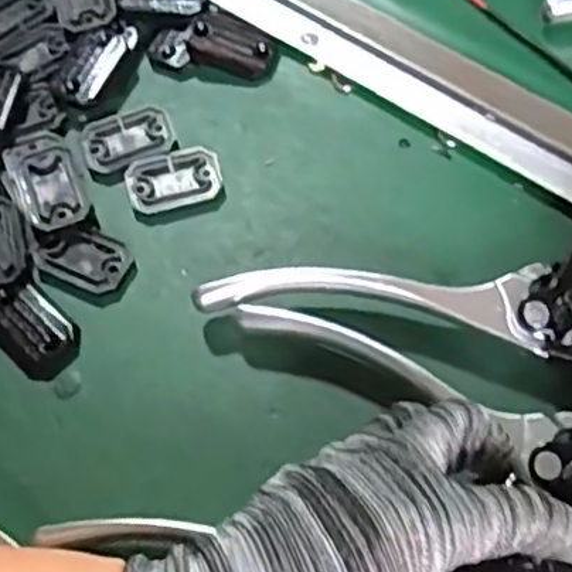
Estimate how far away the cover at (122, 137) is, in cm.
38.7
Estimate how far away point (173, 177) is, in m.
0.376
